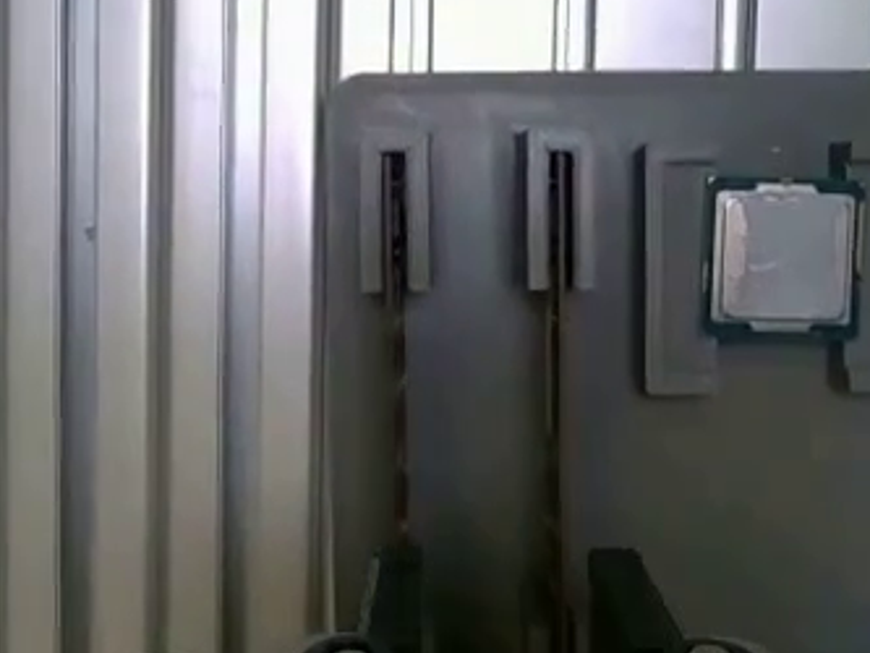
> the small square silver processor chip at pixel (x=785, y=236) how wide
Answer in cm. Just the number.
3.3
